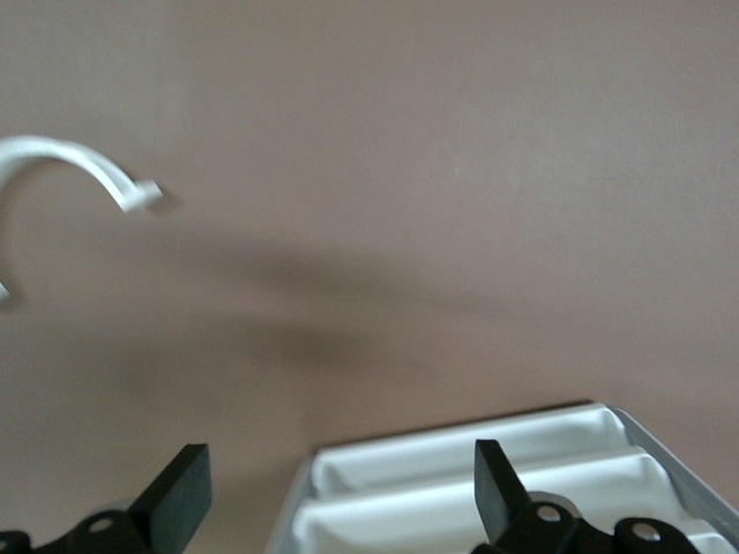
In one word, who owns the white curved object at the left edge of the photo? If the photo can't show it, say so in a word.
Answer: Unknown
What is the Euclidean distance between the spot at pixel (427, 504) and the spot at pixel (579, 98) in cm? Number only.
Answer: 32.6
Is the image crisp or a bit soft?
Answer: The image is a bit soft and slightly blurry.
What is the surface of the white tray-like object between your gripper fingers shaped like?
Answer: It has long, rounded troughs separated by raised ridges.
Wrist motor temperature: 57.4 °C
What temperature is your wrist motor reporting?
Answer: 57.4 °C
